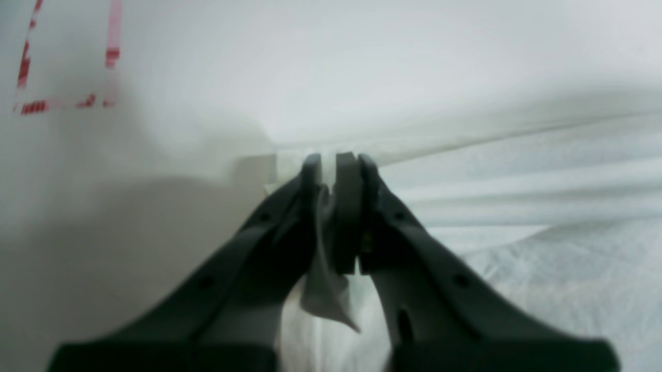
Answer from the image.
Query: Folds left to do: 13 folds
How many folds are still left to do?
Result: 13 folds
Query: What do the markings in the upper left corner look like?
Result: They are broken, patchy red lines on a white surface.
Query: Checking: how far is the spot at (564, 96) from the spot at (605, 315)? Give it in millimetres.
Result: 135 millimeters
Query: Estimate the true distance between the red tape marking at pixel (25, 71) and the spot at (577, 242). Give it in millimetres.
Result: 411 millimeters
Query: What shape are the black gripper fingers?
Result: They are narrow at the tips and widen toward the bottom of the photo.
Query: What's the depth of the spot at (114, 239) in this frame? Give it in millimetres.
Result: 186 millimeters
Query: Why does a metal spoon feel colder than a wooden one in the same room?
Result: Metal conducts heat away from your hand faster than wood does.
Query: What's the distance from my viewpoint to the red tape marking at pixel (25, 71)? Give it in millimetres.
Result: 217 millimeters
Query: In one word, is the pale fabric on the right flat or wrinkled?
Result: Wrinkled
